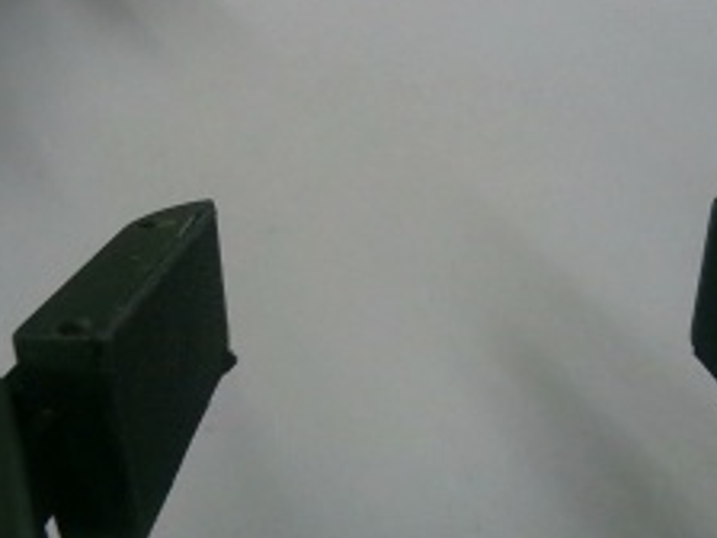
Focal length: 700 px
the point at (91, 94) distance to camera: 11.0 inches
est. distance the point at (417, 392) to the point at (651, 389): 2.1 inches
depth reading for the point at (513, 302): 6.7 inches
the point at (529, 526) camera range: 5.6 inches
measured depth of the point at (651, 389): 5.8 inches
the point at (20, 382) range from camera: 3.0 inches
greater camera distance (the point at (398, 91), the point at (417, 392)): The point at (398, 91)
